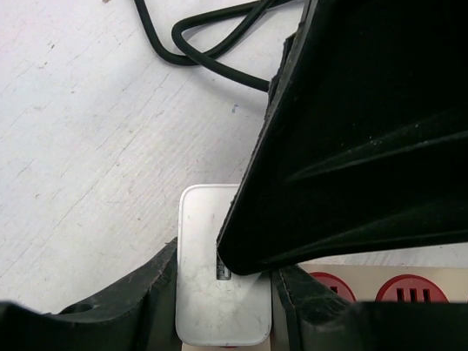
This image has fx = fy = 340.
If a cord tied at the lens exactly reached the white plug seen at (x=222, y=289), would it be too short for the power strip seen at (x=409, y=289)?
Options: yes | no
yes
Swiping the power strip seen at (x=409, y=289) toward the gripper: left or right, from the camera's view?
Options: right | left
left
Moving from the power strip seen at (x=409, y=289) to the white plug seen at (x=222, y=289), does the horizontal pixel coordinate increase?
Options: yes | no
no
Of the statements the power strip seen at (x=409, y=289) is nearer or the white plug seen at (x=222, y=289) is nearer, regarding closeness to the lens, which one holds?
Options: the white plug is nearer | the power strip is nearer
the white plug is nearer
